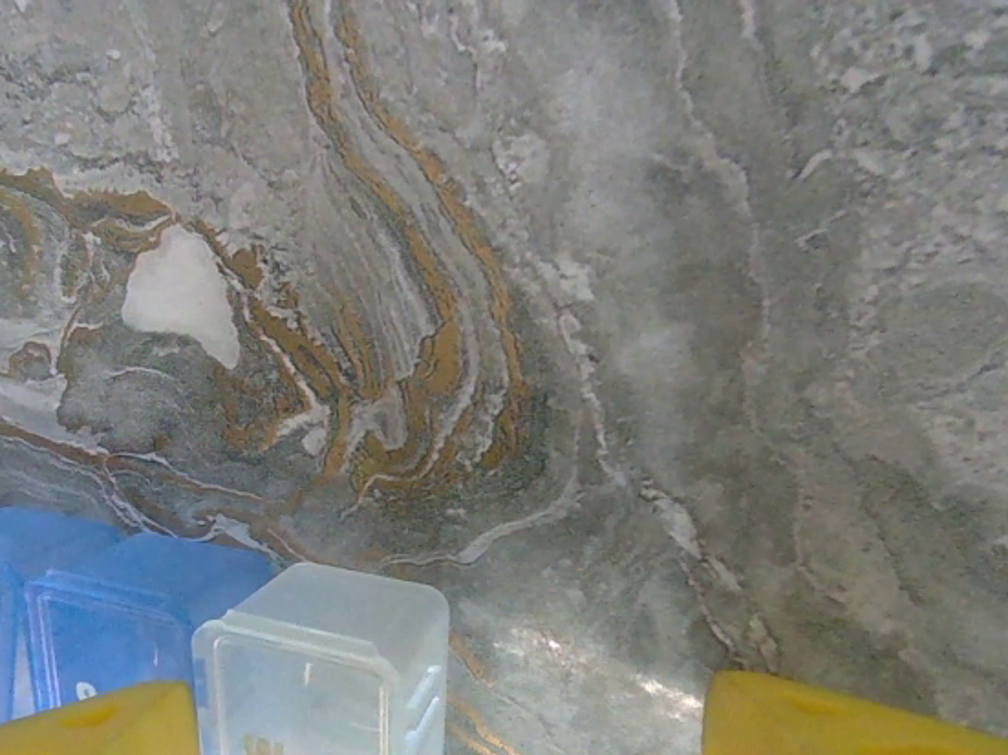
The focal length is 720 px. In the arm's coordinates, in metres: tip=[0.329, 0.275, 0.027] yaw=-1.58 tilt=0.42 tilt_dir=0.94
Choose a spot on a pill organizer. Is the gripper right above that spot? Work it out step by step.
Pill organizer: at (321, 675)
Where the gripper would land: (451, 709)
Offset right in the picture ≈ -0.013 m
Offset up in the picture ≈ 0.009 m
Picture right, in the arm's axes = (cos(yaw), sin(yaw)) = (cos(-1.58), sin(-1.58)) = (-0.009, -1.000)
Picture up, in the arm's axes = (-sin(yaw), cos(yaw)) = (1.000, -0.009)
Move = offset right × picture right + offset up × picture up = -0.013 × (-0.009, -1.000) + 0.009 × (1.000, -0.009) = (0.009, 0.013) m
New position = tip + move = (0.329, 0.275) + (0.009, 0.013) = (0.338, 0.288) m
Distance to move = √(0.009² + 0.013²) = 0.016 m
Lined up (within 0.02 m)? 0.016 < 0.02, so yes
